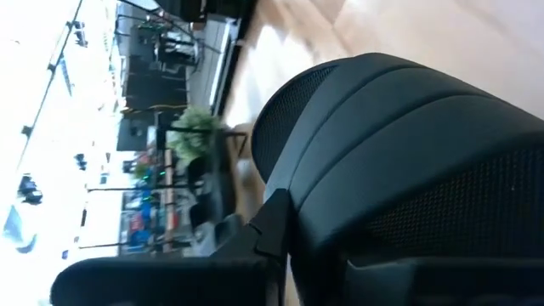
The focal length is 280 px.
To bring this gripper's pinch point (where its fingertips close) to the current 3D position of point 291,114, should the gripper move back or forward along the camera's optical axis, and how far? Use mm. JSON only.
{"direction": "forward", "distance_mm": 32}

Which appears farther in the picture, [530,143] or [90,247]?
[90,247]

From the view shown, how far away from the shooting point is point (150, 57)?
203.68 inches

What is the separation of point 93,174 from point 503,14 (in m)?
4.777

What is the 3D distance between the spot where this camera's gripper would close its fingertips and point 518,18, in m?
0.168

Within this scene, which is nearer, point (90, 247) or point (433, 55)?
point (433, 55)

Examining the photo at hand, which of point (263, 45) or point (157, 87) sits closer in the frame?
point (263, 45)

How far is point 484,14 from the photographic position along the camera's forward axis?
0.171m

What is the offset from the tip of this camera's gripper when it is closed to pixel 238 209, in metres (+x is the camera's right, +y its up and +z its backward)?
(-0.073, -0.077, -0.380)

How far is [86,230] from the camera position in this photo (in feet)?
12.274

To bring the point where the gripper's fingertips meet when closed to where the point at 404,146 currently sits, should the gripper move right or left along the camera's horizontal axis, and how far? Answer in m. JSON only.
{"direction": "right", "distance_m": 0.026}

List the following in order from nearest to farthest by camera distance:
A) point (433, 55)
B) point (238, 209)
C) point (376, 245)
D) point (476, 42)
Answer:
point (376, 245)
point (476, 42)
point (433, 55)
point (238, 209)

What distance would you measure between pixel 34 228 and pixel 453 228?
15.592ft

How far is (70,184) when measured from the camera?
3.860m

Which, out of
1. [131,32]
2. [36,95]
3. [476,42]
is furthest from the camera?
[131,32]

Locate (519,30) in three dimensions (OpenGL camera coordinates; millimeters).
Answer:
(140, 71, -155)

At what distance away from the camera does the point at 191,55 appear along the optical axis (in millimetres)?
5655

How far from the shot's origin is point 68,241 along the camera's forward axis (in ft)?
11.999

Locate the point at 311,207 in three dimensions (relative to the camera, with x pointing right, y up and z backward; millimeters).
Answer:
(12, -16, -85)

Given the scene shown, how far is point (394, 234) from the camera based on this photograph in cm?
7.4

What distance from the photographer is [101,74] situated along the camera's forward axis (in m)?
4.580

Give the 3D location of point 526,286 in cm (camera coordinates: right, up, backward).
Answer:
(3.2, -1.7, -3.4)

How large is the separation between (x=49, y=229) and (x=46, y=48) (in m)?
2.439

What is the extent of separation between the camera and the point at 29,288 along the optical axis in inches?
131.72

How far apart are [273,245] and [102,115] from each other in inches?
205.27

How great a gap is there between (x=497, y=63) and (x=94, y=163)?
481.5 centimetres

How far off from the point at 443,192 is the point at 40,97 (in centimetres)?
460.1
